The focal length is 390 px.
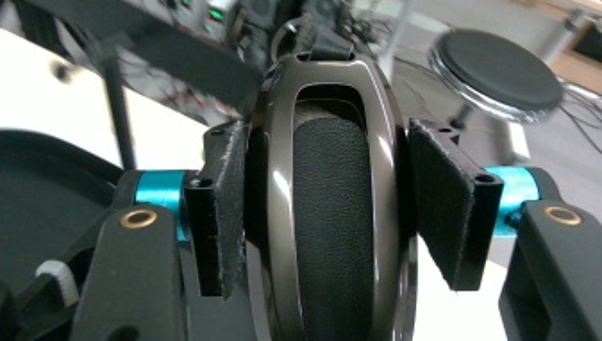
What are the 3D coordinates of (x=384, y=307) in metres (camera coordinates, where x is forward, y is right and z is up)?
(0.094, 0.020, -0.034)

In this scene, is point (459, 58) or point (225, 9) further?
point (225, 9)

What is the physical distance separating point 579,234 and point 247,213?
0.072m

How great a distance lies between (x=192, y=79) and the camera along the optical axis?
16.1 centimetres

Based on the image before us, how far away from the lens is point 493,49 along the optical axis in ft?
3.159

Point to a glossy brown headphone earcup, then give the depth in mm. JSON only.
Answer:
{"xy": [333, 254], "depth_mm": 96}

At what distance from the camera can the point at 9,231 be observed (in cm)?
27.7

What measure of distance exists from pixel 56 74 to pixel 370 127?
0.409 meters

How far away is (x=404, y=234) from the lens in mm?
99

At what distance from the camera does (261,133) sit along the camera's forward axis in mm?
102

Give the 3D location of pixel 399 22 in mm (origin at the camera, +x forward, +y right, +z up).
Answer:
(1591, 401, 606)

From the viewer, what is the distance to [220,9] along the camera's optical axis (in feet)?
4.710

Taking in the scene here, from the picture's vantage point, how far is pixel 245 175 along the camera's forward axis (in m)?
0.104

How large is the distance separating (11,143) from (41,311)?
320 mm

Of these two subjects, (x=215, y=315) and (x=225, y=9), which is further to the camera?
(x=225, y=9)

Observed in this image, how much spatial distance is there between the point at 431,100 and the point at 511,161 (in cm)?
43.2

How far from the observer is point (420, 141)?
0.100 meters
